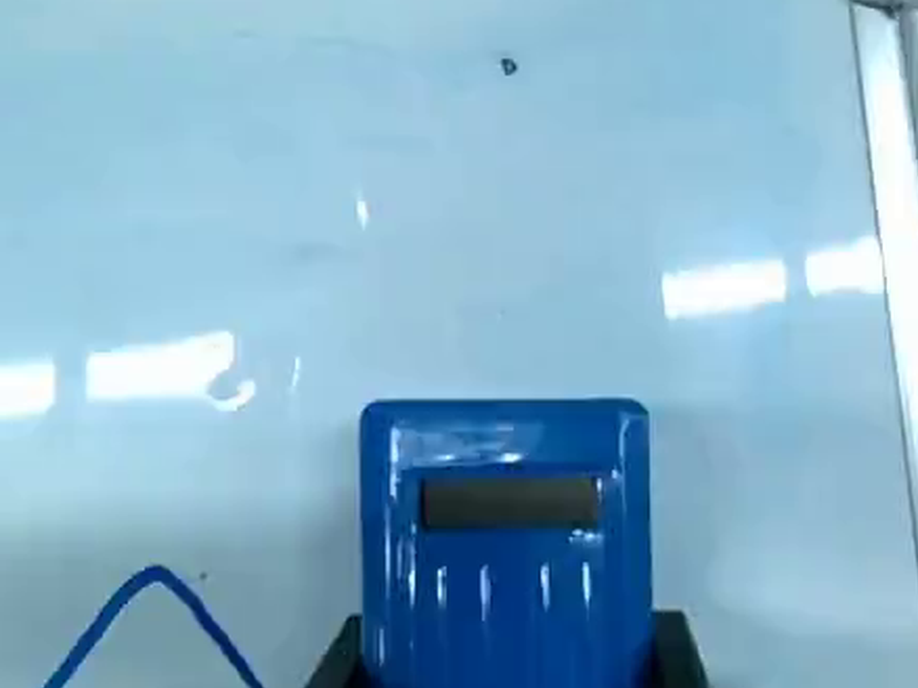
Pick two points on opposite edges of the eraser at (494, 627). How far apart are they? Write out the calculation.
True size ≈ 4.7 cm
Edge pixels: (361, 627), (654, 627)
Size in pixels = 654 - 361 = 293 px
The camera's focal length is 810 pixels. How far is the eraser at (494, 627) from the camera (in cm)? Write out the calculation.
Distance = focal length · true size / size in pixels = 810 · 4.7 / 293 = 13.0 cm
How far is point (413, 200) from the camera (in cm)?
17.4
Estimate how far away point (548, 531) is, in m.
0.131
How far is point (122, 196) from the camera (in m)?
0.181
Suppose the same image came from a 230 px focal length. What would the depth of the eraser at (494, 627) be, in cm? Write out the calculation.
Distance = focal length · true size / size in pixels = 230 · 4.7 / 293 = 3.7 cm
